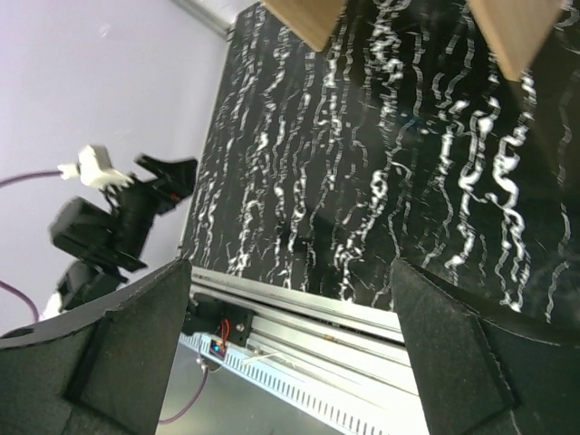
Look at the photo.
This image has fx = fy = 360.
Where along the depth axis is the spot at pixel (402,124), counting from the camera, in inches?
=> 20.8 inches
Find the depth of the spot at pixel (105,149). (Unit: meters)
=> 0.534 meters
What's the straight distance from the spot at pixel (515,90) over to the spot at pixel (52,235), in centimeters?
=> 61.7 centimeters
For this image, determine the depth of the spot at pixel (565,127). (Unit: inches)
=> 15.1 inches
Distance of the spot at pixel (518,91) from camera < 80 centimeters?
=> yes
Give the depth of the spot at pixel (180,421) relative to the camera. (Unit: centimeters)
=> 72.5 centimeters
